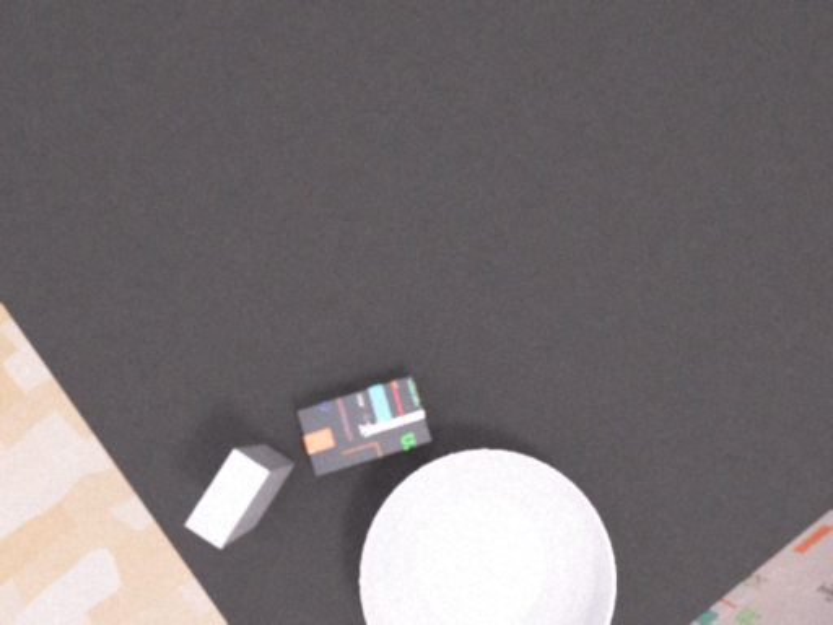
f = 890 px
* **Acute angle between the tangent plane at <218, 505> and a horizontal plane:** 0°
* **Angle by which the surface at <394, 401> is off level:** 0°
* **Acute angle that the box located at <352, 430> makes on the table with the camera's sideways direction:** 17°
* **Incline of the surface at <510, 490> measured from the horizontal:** 41°
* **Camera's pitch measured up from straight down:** 7°
